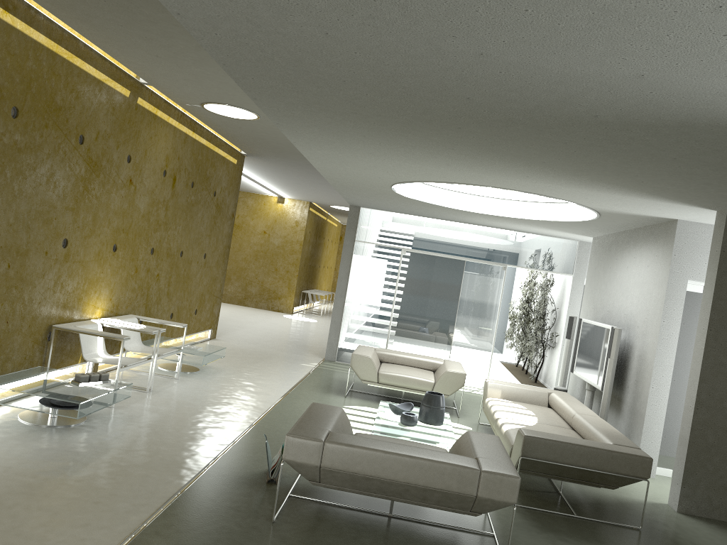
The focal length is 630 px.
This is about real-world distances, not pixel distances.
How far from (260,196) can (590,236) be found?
1089 cm

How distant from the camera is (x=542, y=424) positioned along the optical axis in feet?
20.5

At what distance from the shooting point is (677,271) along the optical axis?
6543 mm

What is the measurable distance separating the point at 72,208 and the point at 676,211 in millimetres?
5799

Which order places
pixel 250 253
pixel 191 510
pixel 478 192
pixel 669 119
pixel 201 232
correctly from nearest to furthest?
pixel 669 119, pixel 191 510, pixel 478 192, pixel 201 232, pixel 250 253

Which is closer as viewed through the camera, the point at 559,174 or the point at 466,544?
the point at 466,544

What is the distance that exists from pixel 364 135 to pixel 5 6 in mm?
2843

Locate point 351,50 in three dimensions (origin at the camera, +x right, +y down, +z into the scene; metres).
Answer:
(-0.06, -1.06, 3.01)

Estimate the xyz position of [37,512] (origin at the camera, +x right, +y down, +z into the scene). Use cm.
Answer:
(-186, 137, 360)

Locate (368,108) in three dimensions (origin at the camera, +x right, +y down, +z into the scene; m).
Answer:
(0.03, -1.06, 4.06)

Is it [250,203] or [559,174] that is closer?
[559,174]

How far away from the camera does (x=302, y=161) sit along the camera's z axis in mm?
10762

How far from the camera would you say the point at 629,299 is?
762 centimetres

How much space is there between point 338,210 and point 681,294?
13.9 meters

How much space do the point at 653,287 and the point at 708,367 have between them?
1.56 meters

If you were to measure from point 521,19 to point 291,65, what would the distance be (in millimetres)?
1447

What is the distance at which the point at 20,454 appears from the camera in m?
4.41

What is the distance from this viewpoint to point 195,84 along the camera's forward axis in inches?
261

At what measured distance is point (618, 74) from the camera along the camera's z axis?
9.09 feet

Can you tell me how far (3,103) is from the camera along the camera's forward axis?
485cm

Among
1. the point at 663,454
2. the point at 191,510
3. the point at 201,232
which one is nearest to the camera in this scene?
the point at 191,510

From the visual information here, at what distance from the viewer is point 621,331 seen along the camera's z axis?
22.7ft

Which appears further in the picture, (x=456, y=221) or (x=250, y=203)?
(x=250, y=203)
